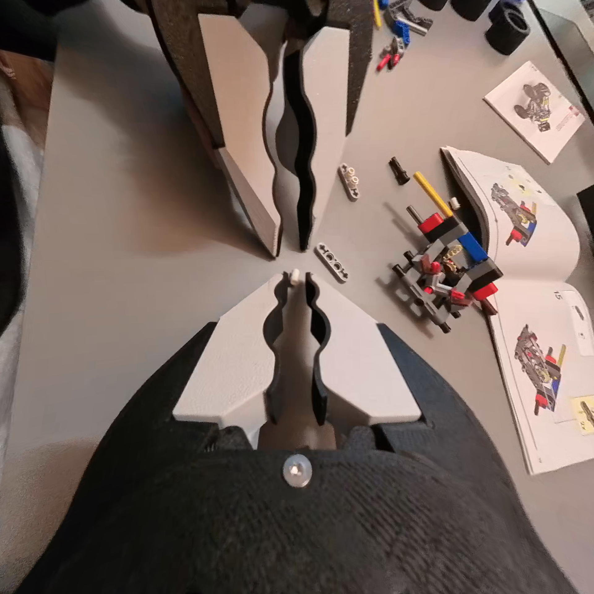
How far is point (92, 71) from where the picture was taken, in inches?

6.3

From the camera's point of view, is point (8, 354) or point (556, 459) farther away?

point (556, 459)

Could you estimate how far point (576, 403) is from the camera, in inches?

7.5

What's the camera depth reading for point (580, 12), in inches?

17.4

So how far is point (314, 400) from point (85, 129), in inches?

8.2

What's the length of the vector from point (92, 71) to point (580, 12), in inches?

30.7

